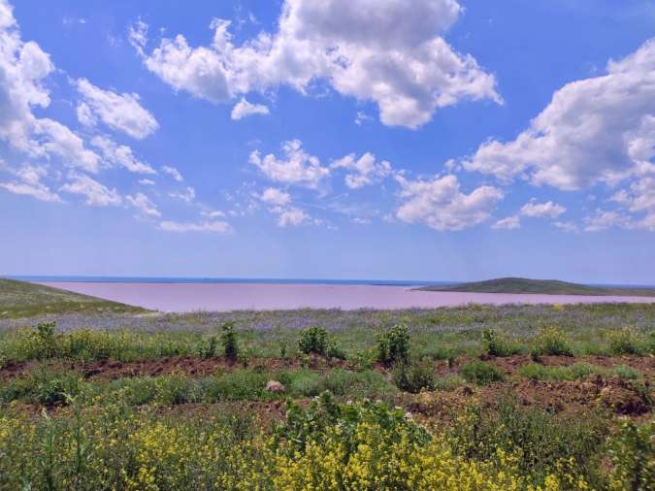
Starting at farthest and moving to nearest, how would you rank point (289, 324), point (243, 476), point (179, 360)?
point (289, 324) → point (179, 360) → point (243, 476)

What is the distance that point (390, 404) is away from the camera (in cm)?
634

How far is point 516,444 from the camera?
16.0ft

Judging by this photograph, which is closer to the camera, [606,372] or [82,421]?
[82,421]

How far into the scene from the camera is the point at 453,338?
1460 cm

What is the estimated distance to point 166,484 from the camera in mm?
3932

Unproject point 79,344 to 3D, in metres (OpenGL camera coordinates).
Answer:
(-7.26, -2.91, -11.29)

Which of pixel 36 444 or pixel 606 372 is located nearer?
pixel 36 444

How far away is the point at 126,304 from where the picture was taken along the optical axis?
34219mm

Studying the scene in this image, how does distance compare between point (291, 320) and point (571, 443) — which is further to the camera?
point (291, 320)

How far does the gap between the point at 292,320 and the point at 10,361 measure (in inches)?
488

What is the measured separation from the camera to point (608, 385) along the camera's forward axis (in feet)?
23.2

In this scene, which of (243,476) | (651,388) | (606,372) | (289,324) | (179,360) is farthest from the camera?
(289,324)

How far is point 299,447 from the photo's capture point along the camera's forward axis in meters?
4.37

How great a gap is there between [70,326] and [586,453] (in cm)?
1964

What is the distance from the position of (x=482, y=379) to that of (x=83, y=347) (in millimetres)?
10770

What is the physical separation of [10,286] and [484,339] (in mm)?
51583

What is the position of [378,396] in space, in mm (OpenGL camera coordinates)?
(933, -2736, -7008)

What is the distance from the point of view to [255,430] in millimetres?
5168

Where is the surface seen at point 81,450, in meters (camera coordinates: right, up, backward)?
(-2.34, -1.95, -3.67)

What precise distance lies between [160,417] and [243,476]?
269 centimetres

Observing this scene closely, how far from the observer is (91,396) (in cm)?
727

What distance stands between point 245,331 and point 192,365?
6.55m
